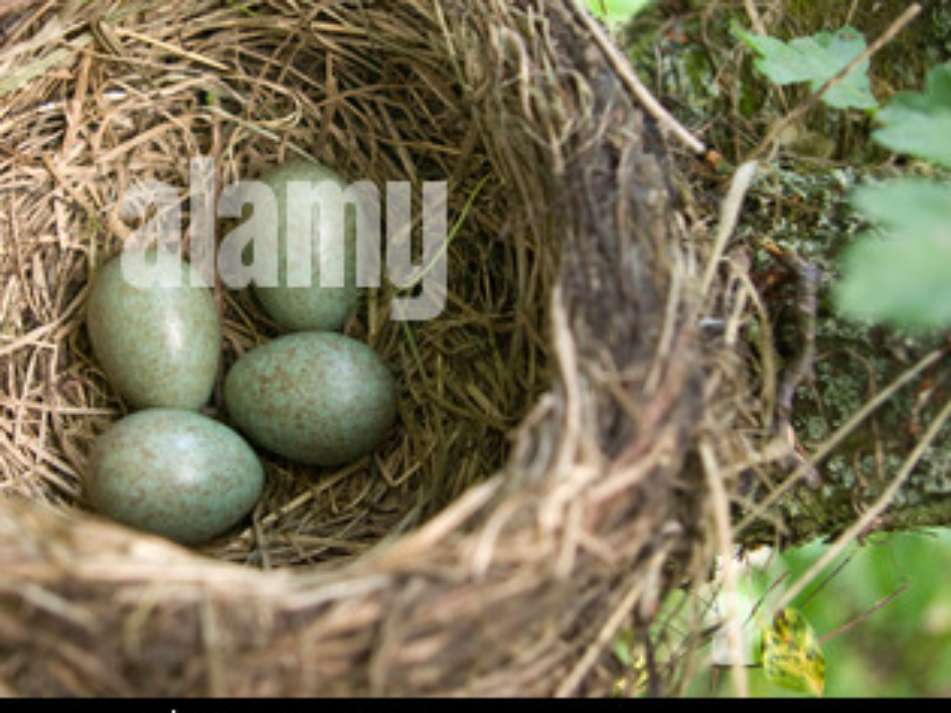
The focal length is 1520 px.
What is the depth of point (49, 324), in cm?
27.8
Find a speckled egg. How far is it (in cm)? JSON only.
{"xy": [173, 475], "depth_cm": 25.0}
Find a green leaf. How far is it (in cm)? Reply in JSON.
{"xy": [816, 64], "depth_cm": 25.0}
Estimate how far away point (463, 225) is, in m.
0.273
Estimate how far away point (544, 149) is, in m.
0.241
